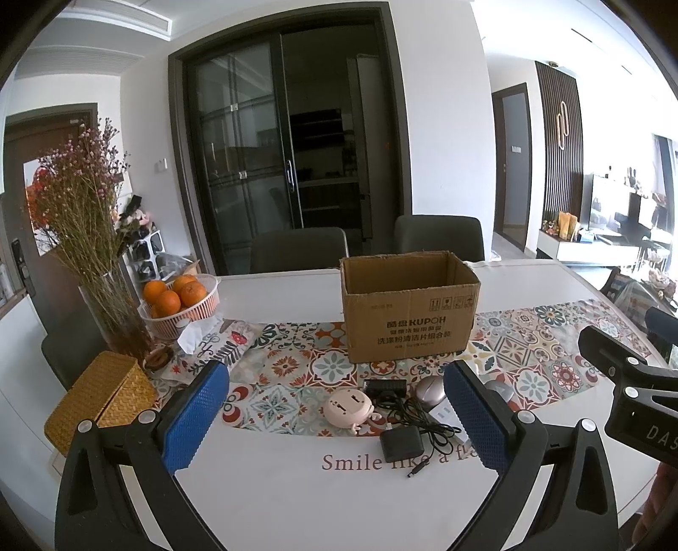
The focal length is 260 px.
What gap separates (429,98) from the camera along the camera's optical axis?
3.873 feet

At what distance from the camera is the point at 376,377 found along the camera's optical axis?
435mm

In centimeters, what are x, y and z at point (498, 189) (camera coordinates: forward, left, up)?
(308.9, -239.6, 145.4)

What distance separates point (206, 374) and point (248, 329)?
0.460 meters

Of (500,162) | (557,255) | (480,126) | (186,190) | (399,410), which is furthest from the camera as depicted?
(500,162)

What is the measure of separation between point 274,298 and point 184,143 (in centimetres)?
155.7

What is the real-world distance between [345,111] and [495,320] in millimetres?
1626

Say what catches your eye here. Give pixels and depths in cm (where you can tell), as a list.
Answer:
- woven yellow box (102,399)
- pink round gadget (348,406): 34.7 cm

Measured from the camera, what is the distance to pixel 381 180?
5.451ft

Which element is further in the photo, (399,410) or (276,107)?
(276,107)

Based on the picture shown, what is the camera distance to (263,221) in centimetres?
176.1

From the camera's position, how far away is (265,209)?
5.631 feet

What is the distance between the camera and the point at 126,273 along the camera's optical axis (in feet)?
5.186

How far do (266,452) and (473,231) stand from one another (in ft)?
3.280

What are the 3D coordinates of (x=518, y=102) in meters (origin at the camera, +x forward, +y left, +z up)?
(2.074, -2.355, 2.398)

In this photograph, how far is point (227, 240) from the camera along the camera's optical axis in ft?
6.093

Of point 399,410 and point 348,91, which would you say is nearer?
point 399,410

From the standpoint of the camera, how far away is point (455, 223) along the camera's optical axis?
0.932 meters
